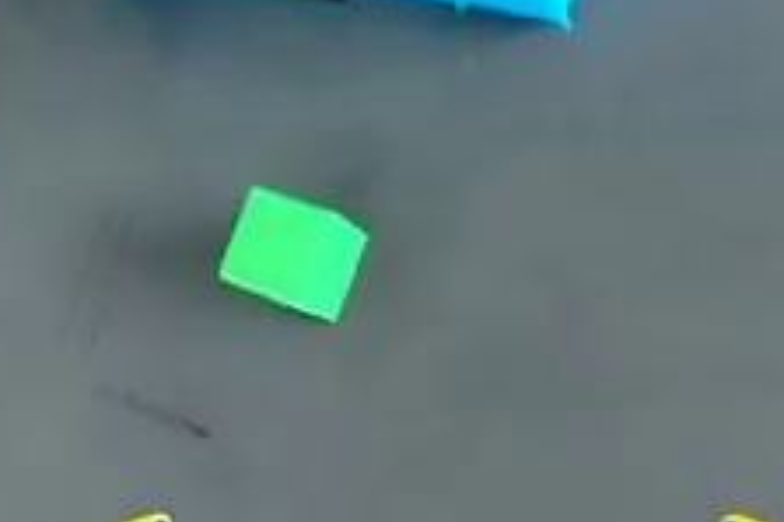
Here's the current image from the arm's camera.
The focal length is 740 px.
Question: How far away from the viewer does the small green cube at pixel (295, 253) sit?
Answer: 8in.

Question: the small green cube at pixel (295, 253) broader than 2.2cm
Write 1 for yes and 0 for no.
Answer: 1

